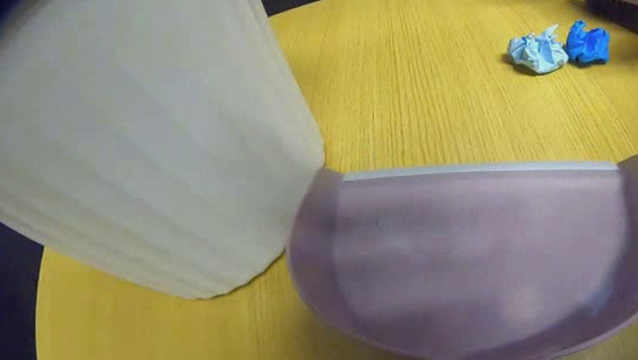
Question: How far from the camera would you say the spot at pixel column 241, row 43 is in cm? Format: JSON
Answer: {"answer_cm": 17.0}

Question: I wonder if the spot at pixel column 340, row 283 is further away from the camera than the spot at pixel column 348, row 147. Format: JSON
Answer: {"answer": false}

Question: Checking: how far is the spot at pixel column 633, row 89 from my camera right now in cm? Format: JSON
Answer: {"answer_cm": 23.6}

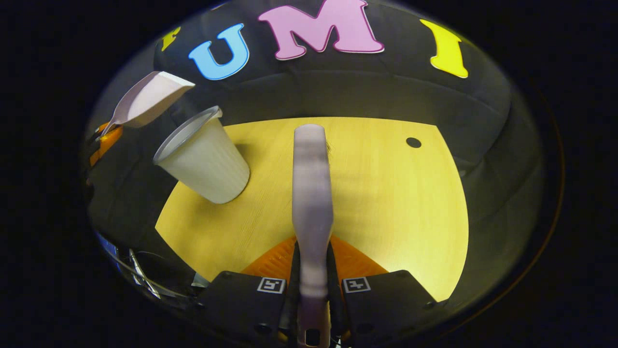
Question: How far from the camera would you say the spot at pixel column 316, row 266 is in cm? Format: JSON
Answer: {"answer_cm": 9.6}

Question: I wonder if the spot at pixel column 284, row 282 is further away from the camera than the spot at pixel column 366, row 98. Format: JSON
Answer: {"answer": false}

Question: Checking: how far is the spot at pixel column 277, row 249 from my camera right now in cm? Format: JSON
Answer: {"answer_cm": 11.4}

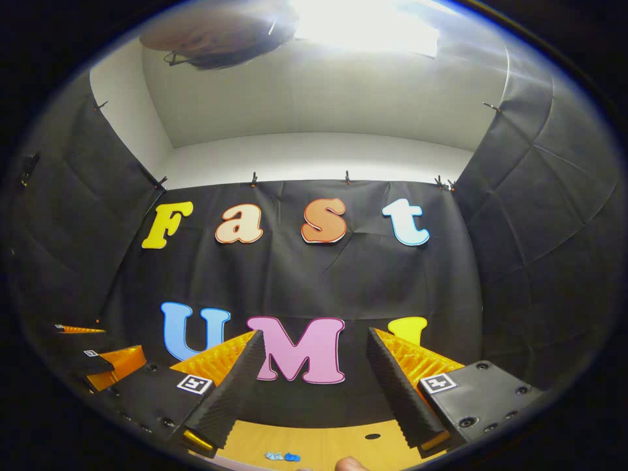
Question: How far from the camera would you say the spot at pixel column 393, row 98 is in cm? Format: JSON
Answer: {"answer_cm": 175.7}

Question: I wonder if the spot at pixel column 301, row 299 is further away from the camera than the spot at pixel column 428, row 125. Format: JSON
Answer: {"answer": false}

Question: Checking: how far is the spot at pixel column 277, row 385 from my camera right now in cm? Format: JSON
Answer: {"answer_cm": 51.6}

